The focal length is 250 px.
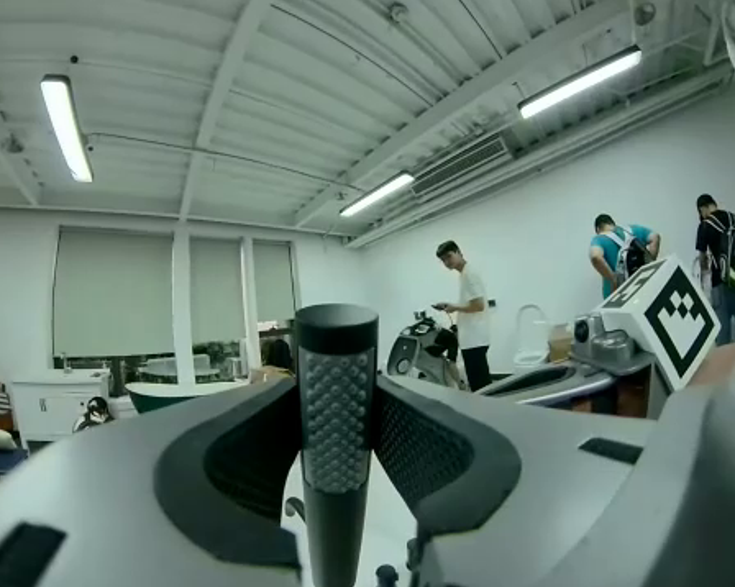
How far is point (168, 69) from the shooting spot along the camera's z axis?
2.845ft

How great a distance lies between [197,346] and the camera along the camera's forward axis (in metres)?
2.78

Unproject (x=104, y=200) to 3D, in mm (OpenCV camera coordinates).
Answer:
(-2941, -961, 1735)

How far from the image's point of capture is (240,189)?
255.4 centimetres

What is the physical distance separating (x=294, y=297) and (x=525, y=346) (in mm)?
3243

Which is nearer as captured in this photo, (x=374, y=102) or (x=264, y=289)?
(x=374, y=102)

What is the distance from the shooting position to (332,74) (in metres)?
1.32

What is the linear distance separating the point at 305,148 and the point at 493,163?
2.07m

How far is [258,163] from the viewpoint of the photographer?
1903 millimetres

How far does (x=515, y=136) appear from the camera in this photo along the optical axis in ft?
7.99

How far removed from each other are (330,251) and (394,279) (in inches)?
49.09

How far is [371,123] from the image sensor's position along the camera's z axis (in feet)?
6.38

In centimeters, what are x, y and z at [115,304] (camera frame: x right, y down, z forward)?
(-292.2, 23.3, 206.1)

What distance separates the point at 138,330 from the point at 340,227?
3.44 meters

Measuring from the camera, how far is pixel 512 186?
9.240 feet

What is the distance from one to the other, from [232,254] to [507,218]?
3.83 metres

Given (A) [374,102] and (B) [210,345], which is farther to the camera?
(B) [210,345]

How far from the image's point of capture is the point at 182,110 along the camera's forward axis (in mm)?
1230

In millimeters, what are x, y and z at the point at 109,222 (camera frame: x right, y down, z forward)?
(-3094, -771, 1955)

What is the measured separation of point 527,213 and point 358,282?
119.90 inches

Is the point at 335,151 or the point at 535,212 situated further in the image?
the point at 535,212

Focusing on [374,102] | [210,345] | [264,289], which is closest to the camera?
[374,102]

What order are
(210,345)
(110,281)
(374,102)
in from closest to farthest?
1. (374,102)
2. (110,281)
3. (210,345)
